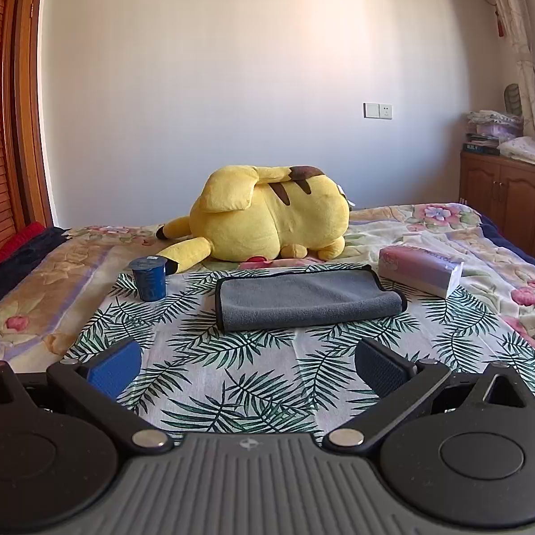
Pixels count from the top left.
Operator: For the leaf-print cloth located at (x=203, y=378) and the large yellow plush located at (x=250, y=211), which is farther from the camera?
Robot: The large yellow plush.
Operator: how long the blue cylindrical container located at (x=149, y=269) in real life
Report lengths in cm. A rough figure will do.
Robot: around 8 cm
